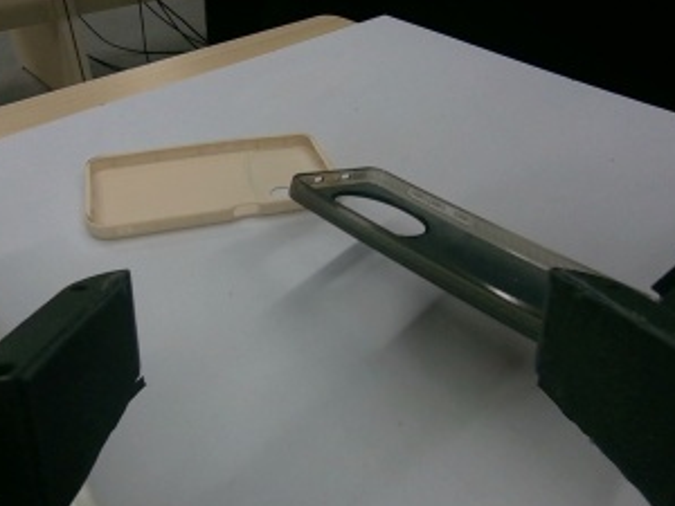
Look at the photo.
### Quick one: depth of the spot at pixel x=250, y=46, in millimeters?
About 588 millimeters.

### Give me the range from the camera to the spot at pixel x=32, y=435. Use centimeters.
About 6.0 centimeters.

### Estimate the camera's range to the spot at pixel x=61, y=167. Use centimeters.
About 33.5 centimeters.

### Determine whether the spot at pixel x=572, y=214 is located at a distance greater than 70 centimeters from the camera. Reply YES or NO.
NO.

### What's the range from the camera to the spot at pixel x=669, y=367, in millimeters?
About 72 millimeters.

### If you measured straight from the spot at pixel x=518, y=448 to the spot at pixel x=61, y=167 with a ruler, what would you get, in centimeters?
About 33.4 centimeters.

